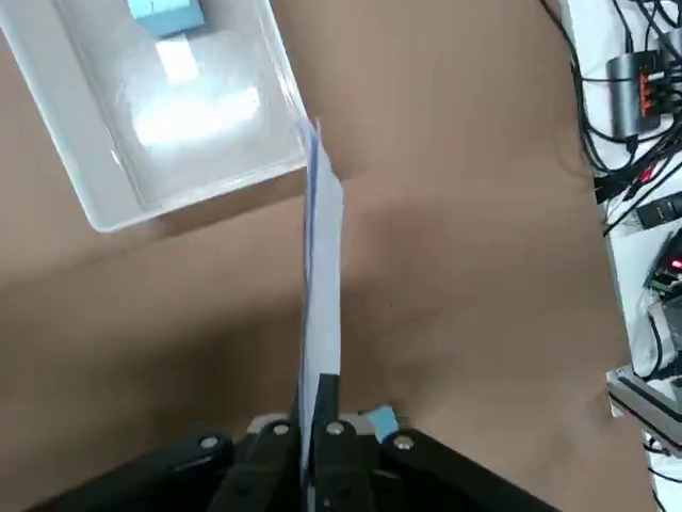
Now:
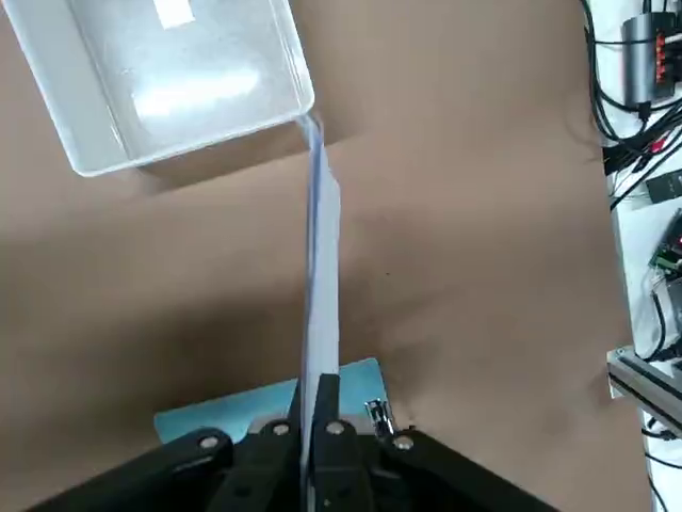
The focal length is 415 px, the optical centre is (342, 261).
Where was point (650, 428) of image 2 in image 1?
[651, 444]
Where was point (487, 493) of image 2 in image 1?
on the gripper
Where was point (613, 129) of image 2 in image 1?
[602, 161]
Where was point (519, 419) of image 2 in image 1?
[523, 439]
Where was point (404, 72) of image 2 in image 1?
[400, 114]
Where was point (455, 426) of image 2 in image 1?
[461, 447]
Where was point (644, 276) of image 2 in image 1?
[639, 298]
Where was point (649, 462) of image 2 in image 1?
[652, 476]
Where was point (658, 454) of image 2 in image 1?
[660, 469]
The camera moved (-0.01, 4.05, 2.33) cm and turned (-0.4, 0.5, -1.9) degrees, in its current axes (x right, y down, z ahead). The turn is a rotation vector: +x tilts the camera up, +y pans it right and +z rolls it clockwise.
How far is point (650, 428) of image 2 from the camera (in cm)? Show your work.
In image 1: (651, 444)
Lens distortion: small
With the camera's turn undone = (651, 444) rotated by (0.4, -0.5, 1.9) degrees = (638, 449)
Shift in y = 449 - 428 = 21 px
Pixels from centre = 449 - 261 = 188 px
Depth = (focal length * move down - pixels from centre * move ahead) / shift = (415 * 4.05 - 188 * 2.33) / 21 = (1680.75 - 438.04) / 21 = 1242.71 / 21 = 59.2 cm
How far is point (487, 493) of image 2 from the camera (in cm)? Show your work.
In image 1: it moves with the camera, so can't triangulate
Depth by eye ~ 8.4 cm
